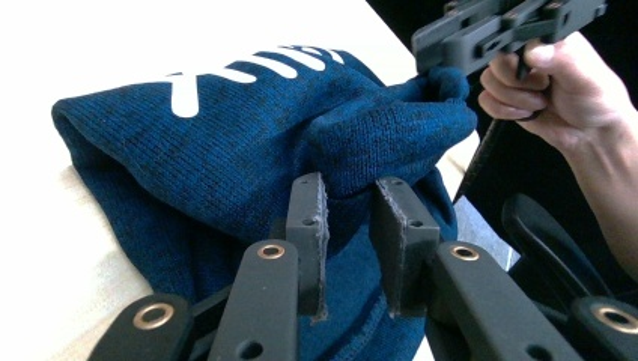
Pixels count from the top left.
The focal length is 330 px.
> If I'm looking through this camera, how far away is pixel 130,119? Give it in m. Reply in plain English.
Roughly 0.105 meters.
> Estimate the camera's range to pixel 604,86. Give it in m. Reply in plain English.
It's roughly 0.227 meters from the lens.
> What is the distance between the camera and pixel 458,69? Give it in m. Reply in plain English.
Approximately 0.173 meters.
> What's the distance to pixel 182,26 from the camera position? Give it in m. Reply in plain English.
0.217 meters or so.
